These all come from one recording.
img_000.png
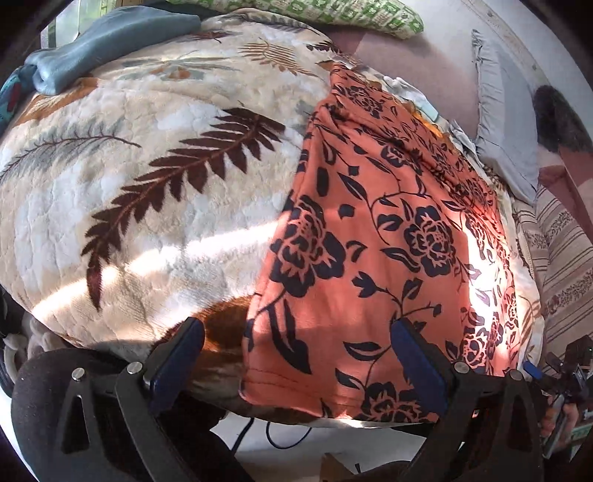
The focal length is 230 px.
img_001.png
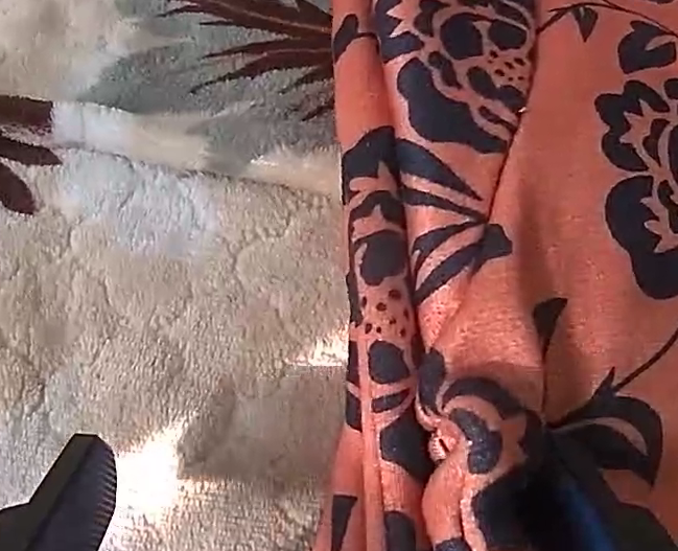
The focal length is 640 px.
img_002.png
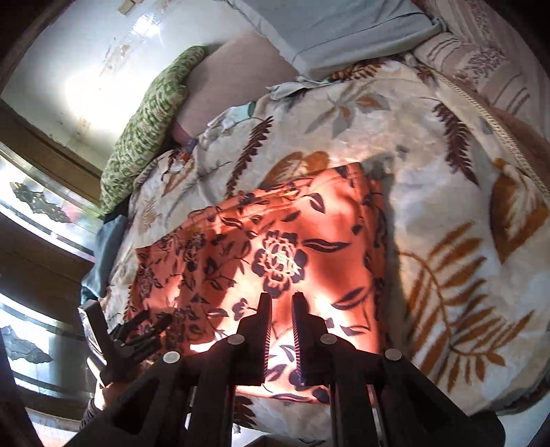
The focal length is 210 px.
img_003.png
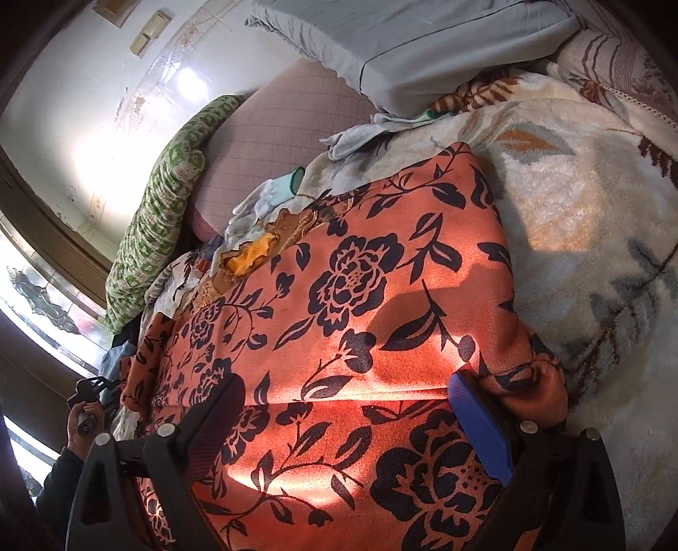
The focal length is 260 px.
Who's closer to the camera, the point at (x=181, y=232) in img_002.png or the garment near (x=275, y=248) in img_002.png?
the garment near (x=275, y=248) in img_002.png
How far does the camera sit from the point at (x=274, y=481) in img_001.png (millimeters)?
134mm
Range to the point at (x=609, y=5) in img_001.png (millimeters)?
162mm
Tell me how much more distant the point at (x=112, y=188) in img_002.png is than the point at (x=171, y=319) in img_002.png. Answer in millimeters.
359mm
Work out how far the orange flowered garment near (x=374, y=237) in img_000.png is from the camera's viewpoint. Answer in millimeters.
178mm
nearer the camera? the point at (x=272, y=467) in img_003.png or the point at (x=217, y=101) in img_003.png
the point at (x=272, y=467) in img_003.png
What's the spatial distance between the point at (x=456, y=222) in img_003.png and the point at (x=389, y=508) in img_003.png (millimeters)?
147mm
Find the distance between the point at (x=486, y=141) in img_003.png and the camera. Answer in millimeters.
168mm
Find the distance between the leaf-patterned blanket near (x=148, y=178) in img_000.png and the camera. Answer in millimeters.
129mm
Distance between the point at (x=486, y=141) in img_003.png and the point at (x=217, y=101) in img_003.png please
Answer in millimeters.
653mm
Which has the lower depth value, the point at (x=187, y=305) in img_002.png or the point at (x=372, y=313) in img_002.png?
the point at (x=372, y=313) in img_002.png
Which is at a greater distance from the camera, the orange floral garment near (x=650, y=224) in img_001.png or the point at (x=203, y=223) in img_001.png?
the point at (x=203, y=223) in img_001.png
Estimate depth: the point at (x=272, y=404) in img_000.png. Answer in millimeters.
103mm
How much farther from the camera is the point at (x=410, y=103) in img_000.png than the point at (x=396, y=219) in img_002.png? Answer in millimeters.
183mm
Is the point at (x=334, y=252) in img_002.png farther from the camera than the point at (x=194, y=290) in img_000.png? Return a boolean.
true
